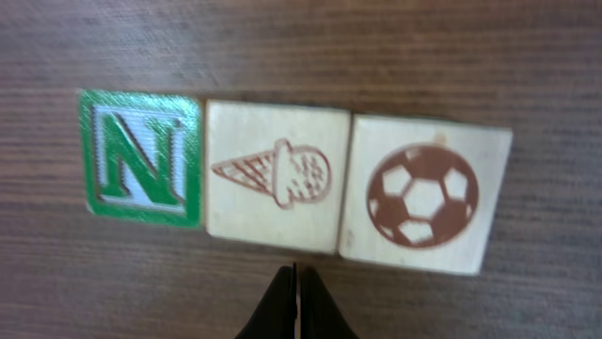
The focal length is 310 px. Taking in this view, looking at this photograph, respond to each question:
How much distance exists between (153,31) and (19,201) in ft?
0.279

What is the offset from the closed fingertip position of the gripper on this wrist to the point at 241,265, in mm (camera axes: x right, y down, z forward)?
(-19, -1, 11)

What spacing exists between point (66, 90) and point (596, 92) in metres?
0.157

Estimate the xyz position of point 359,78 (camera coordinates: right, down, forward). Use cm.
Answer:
(1.7, -2.5, 8.6)

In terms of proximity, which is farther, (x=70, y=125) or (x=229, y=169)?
(x=70, y=125)

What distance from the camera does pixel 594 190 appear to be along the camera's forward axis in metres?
0.084

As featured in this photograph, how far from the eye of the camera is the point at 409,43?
0.082 metres

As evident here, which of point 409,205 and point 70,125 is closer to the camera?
point 409,205

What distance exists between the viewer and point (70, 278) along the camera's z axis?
4.67 inches

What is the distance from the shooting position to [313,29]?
8.5 centimetres

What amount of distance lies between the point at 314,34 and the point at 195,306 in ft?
0.335

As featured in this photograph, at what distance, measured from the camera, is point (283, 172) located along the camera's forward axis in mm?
64

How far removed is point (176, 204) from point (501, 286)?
3.87 inches

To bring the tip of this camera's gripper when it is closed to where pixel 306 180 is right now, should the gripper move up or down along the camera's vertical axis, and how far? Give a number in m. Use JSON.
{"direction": "up", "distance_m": 0.032}

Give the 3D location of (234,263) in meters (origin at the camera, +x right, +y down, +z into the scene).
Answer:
(-0.022, 0.033, 0.106)

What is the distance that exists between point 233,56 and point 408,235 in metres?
0.068

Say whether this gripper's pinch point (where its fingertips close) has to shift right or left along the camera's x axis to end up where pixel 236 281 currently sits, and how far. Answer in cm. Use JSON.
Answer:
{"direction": "left", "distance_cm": 2.1}

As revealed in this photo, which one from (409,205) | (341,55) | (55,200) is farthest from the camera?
(55,200)

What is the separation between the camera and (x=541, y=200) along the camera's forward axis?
86 millimetres

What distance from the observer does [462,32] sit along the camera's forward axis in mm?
80

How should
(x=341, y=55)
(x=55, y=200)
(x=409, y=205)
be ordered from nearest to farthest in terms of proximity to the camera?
(x=409, y=205) → (x=341, y=55) → (x=55, y=200)

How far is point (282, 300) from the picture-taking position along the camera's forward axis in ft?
0.228

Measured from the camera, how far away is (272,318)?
2.43 inches

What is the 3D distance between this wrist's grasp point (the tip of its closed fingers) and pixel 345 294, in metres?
0.019

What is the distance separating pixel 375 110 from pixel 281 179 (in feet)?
0.128

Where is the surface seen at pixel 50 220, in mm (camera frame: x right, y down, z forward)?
(-94, 20, 114)

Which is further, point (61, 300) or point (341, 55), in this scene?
point (61, 300)
